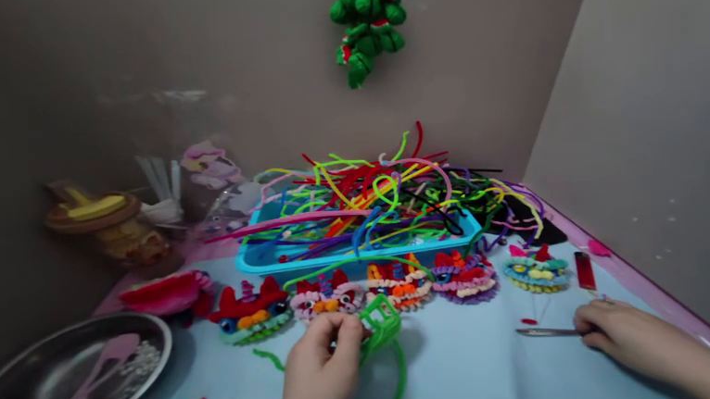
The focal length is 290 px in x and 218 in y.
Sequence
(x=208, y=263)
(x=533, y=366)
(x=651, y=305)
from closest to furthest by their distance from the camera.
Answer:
(x=533, y=366) → (x=651, y=305) → (x=208, y=263)

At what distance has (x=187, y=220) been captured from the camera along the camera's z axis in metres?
0.600

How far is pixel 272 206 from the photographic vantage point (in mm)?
575

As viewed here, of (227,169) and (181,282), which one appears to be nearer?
(181,282)

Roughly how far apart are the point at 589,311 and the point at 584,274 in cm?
12.8

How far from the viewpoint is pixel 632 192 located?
357mm

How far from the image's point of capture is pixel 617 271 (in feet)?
1.266

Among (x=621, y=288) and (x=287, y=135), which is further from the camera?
(x=287, y=135)

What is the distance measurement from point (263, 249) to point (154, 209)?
0.245 metres

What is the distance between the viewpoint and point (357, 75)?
38.5 cm

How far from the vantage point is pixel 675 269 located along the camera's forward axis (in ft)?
1.044

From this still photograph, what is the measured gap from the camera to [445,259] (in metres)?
0.396

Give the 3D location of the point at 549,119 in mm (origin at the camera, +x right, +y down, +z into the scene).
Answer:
(370, -204, 496)

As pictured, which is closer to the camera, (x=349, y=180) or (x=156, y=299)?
(x=156, y=299)

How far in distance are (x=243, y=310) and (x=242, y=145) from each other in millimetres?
342

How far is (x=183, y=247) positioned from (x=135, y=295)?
0.194 metres

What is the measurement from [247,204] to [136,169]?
18.5 centimetres

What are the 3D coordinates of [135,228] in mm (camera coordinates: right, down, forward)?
(-300, 53, 471)

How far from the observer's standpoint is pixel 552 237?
18.50 inches

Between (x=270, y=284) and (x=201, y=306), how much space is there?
10.0 centimetres

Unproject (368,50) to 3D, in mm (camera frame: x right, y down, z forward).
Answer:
(20, -250, 366)

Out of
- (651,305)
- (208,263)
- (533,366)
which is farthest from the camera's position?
(208,263)

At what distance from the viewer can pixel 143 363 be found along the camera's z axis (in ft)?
1.273
